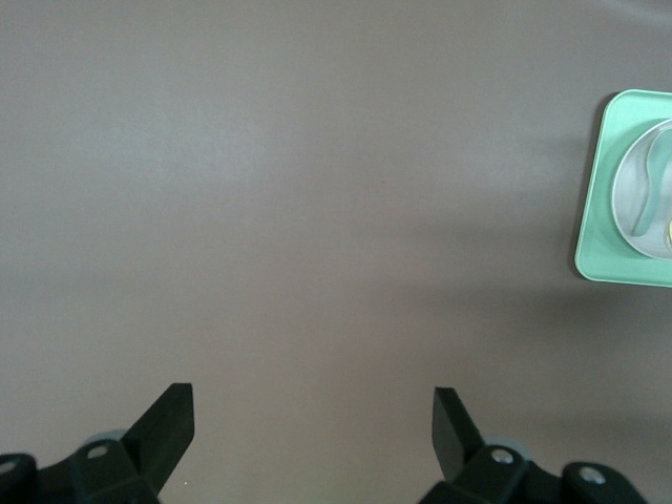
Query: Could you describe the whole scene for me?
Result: A mostly bare, smooth greyish surface fills the view. At the right edge, partly cut off, is a mint-green tray holding a round pale dish with a green utensil-like item in it. Two black gripper fingers reach in from the bottom of the picture.
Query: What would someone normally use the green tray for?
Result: Carrying or serving items
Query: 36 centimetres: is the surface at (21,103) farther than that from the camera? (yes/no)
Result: Yes
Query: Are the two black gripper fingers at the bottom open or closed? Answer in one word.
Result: Open
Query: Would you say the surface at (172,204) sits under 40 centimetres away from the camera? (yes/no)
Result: No
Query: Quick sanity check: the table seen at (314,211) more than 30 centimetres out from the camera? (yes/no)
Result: Yes
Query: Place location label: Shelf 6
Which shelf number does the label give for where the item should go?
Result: The label says it should go on shelf 6.
